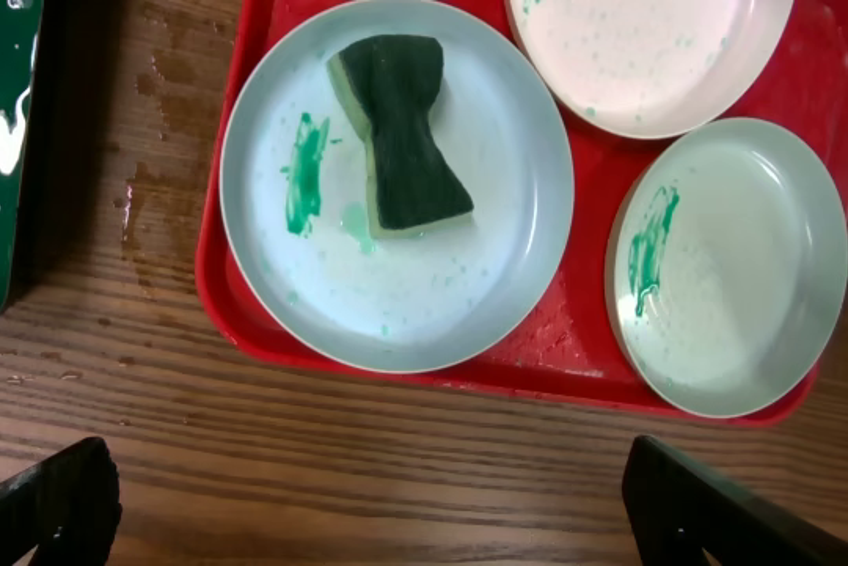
As shown by the wrist cam, the gripper reaches the green sponge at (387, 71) in aim by moving up.
To be in line with the green sponge, the fingertips should slide 8mm to the right.
In the pointing direction, the distance still to close between the jaws and the green sponge is 178mm.
Along the gripper's pointing direction, the red tray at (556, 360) lies ahead of the fingertips by 185mm.
The forward offset of the white plate at (399, 307) from the gripper's fingertips along the approach axis is 170mm.
Relative to the jaws, the side-to-side position of the white plate at (399, 307) is 16mm to the right.
